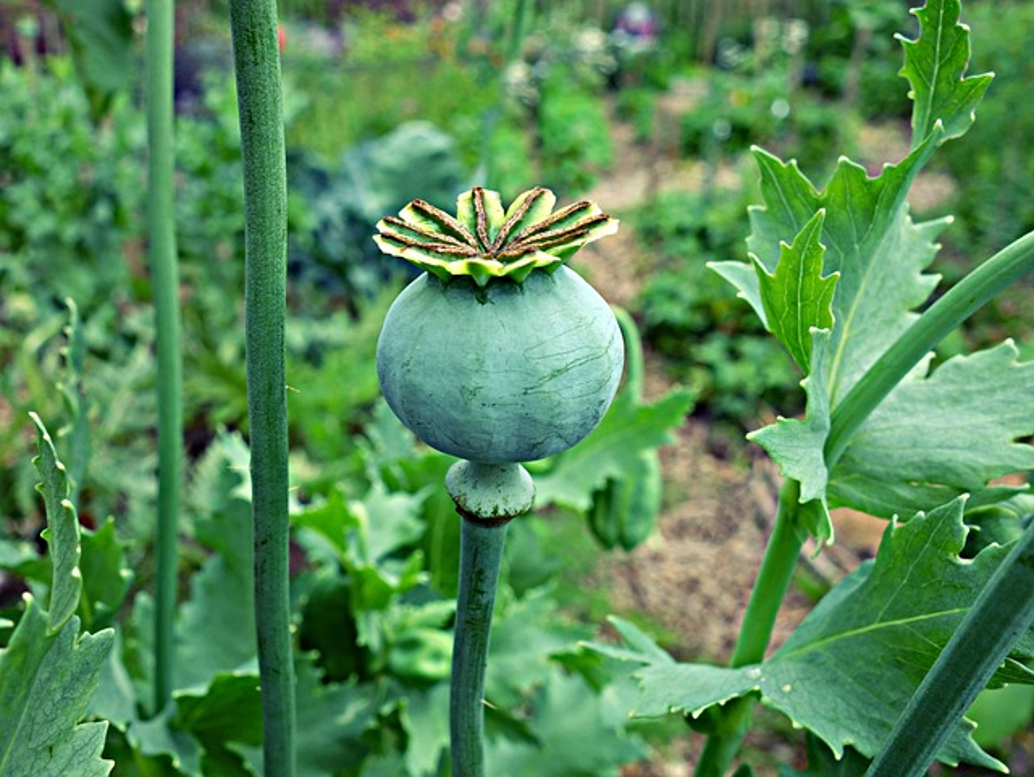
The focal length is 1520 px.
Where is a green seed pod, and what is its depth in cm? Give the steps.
Position in the image: (498, 328)
Opposite edges: (482, 189), (511, 461)
Span in pixels = √((511 - 482)² + (461 - 189)²) = 274 px
Physical span ≈ 4.8 cm
Distance = focal length × physical span / span in pixels = 1520 × 4.8 / 274 = 26.6 cm
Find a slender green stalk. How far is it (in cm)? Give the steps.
Position in the image: (771, 580)
Opposite edges: (747, 664), (798, 483)
Span in pixels = √((798 - 747)² + (664 - 483)²) = 188 px
Physical span ≈ 4.5 cm
Distance = focal length × physical span / span in pixels = 1520 × 4.5 / 188 = 36.4 cm
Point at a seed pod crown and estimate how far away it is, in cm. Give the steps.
Position in the image: (493, 236)
Opposite edges: (377, 243), (616, 226)
Span in pixels = √((616 - 377)² + (243 - 226)²) = 240 px
Physical span ≈ 4.2 cm
Distance = focal length × physical span / span in pixels = 1520 × 4.2 / 240 = 26.6 cm
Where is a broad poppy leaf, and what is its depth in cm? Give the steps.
Position in the image: (860, 645)
Opposite edges: (637, 713), (1005, 554)
Span in pixels = √((1005 - 637)² + (713 - 554)²) = 401 px
Physical span ≈ 8.9 cm
Distance = focal length × physical span / span in pixels = 1520 × 8.9 / 401 = 33.7 cm
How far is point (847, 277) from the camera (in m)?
0.357
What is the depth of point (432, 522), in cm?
53.7
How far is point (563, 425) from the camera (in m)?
0.270
